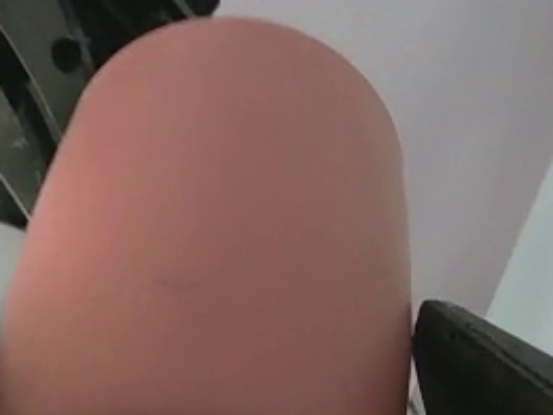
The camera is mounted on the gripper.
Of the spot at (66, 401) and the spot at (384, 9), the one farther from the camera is the spot at (384, 9).
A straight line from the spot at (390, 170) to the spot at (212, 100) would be 1.5 inches long.
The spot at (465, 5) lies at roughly 30.4 inches from the camera.
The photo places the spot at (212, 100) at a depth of 5.4 inches.
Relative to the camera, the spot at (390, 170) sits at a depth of 6.2 inches.
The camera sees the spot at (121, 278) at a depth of 4.3 inches.
